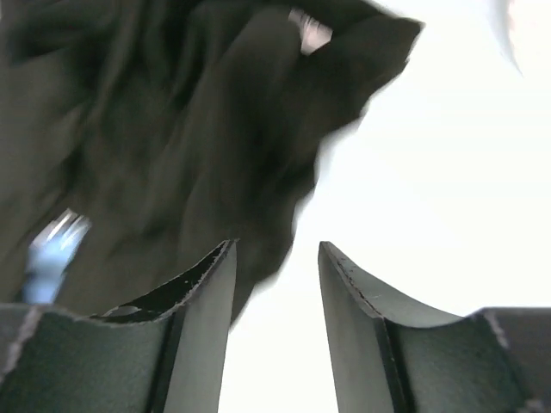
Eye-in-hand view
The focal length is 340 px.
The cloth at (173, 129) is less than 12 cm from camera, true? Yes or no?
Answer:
no
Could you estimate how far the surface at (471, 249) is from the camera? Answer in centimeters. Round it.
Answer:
Somewhere near 20 cm.
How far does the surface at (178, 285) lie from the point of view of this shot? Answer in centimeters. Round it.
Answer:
Looks like 10 cm.
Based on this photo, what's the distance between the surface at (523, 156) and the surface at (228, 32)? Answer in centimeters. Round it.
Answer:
Around 17 cm.
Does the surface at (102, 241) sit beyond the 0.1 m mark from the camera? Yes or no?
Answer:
yes
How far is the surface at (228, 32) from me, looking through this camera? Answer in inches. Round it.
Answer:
The depth is 7 in.
